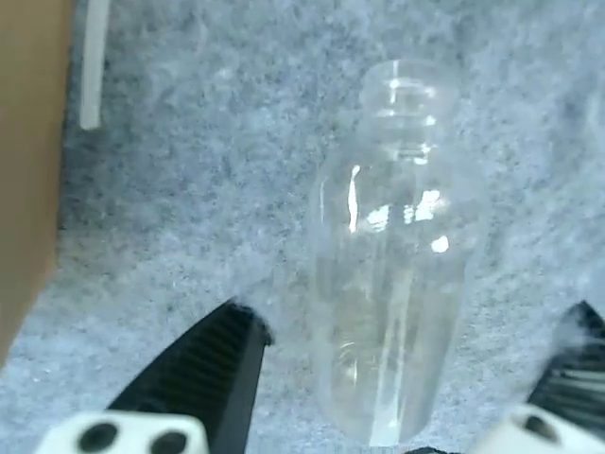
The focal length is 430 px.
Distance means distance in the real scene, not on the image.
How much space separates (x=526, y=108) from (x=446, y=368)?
110 mm

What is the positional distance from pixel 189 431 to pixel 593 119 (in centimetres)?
11.7

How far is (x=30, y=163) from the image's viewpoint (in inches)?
3.39

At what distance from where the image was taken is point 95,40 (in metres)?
0.09

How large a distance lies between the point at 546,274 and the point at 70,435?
0.14m

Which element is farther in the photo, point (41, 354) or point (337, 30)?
point (41, 354)

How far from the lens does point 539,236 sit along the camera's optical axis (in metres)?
0.13

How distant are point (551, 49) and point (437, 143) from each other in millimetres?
32

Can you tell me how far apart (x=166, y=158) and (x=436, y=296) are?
0.10 metres

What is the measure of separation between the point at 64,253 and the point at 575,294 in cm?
17.0

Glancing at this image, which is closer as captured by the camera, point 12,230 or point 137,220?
point 12,230

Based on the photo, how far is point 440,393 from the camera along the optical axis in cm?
18.6

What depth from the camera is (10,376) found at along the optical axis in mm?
174

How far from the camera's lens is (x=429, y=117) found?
105 mm

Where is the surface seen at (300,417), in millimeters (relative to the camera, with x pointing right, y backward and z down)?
(-1, -194, 86)

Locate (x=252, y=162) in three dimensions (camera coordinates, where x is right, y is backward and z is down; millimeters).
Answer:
(-13, -114, -17)

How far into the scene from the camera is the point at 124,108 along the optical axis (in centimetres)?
10.4

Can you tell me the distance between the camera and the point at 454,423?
0.679 feet

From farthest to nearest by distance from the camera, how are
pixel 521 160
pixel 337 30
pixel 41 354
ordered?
pixel 41 354, pixel 521 160, pixel 337 30

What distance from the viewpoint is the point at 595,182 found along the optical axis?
12.0 centimetres

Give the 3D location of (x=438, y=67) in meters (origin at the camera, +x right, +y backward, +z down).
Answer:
(0.032, -0.099, -0.037)

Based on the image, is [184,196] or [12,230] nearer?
[12,230]

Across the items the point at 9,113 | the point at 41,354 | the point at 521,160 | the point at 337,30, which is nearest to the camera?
the point at 9,113
